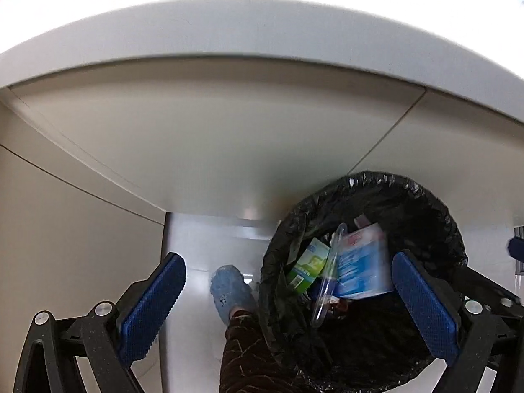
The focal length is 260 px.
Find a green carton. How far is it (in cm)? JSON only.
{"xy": [309, 267], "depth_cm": 45.9}
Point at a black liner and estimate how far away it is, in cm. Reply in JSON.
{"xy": [436, 203], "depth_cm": 29.6}
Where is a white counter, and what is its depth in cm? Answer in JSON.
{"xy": [247, 35], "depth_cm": 10.5}
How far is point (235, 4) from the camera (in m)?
0.09
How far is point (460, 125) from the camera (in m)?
0.19
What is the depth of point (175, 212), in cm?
79.4
